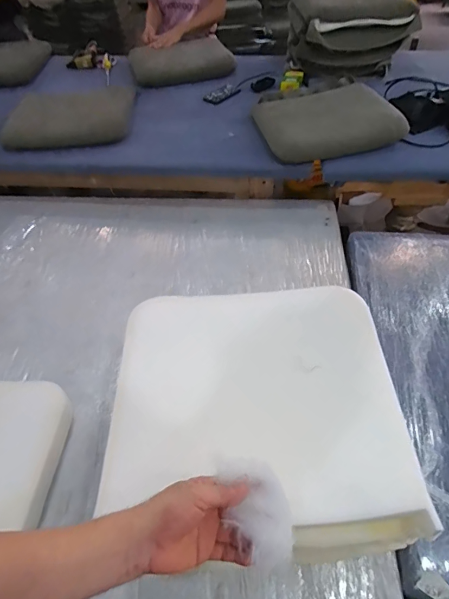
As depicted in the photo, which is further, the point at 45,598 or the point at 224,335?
the point at 224,335

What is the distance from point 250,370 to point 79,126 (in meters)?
1.129

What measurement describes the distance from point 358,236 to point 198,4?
153.1 cm

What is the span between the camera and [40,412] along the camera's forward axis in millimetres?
770

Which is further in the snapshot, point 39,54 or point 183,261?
point 39,54

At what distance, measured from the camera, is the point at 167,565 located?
0.411 m

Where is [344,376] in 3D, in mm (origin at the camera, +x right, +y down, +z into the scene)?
(189, 122, 601)

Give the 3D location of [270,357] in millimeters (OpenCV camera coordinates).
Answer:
(80, 101, 660)

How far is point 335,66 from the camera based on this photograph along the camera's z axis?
1.527 m

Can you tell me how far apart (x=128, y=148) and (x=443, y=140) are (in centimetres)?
106.8

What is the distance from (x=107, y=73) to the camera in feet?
5.672

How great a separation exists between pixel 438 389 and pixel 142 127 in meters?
1.286

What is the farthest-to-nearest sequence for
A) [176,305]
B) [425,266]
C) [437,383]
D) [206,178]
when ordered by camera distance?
[206,178] > [425,266] > [437,383] > [176,305]

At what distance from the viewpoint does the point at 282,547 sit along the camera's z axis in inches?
26.20

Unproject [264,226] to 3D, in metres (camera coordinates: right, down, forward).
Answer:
(0.130, -0.235, 1.222)

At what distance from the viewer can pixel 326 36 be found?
144.6cm

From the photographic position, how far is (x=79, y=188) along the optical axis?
140.4 centimetres

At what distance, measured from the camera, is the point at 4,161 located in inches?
52.72

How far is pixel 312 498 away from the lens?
1.755 feet

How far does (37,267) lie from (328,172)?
961 mm

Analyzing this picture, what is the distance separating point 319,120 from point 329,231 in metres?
0.343

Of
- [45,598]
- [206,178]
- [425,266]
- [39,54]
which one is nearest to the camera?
[45,598]

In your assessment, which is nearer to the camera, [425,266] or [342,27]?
[425,266]
